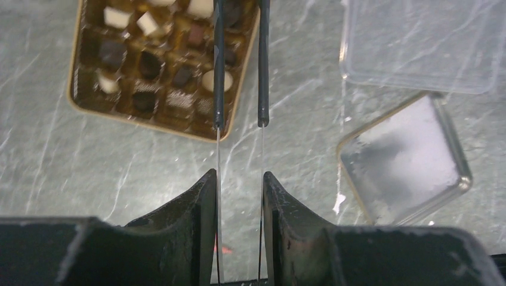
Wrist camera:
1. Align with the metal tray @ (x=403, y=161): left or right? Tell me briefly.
The metal tray @ (x=403, y=161) is positioned to the gripper's right.
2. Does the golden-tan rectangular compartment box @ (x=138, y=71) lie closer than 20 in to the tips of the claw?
yep
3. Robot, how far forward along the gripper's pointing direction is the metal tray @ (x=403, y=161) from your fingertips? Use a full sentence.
The forward distance from the fingertips along the gripper's pointing direction to the metal tray @ (x=403, y=161) is 15.7 cm.
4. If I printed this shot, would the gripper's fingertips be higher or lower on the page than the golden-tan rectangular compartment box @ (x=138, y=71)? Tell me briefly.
In the shot, the gripper's fingertips appear lower than the golden-tan rectangular compartment box @ (x=138, y=71).
